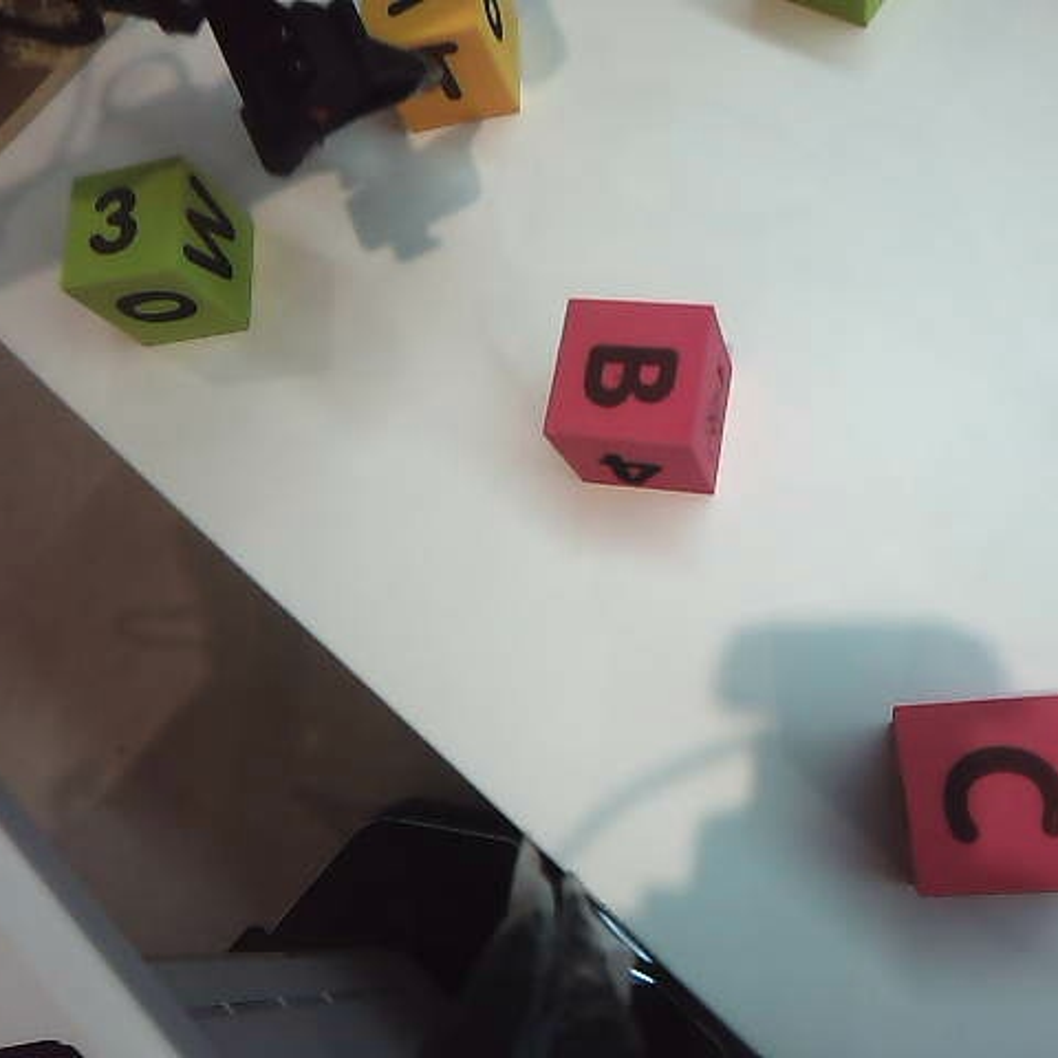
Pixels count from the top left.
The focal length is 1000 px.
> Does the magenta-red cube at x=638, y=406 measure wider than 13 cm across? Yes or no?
no
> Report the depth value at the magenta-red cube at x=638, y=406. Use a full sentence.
The estimated depth of the magenta-red cube at x=638, y=406 from the camera is 32.5 cm.
